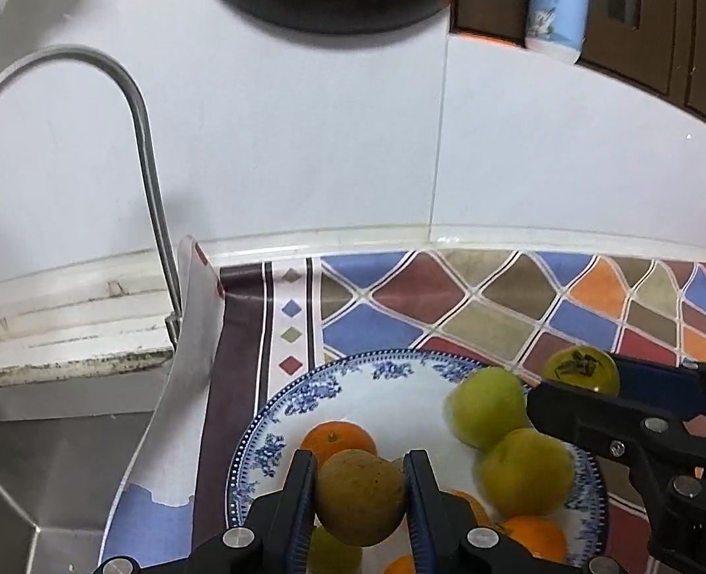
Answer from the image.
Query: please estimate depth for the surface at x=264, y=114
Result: 31.2 centimetres.
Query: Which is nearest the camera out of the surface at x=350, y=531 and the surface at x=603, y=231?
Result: The surface at x=350, y=531.
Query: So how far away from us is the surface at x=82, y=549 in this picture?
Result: 31.6 centimetres.
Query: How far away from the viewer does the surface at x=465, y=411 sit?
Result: 21.8 centimetres.
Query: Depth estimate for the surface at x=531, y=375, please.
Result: 29.4 centimetres.
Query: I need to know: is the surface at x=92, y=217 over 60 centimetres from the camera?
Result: No.
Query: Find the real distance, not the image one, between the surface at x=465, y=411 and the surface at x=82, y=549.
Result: 45.0 centimetres.
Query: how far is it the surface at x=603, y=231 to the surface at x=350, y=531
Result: 47.1 centimetres.
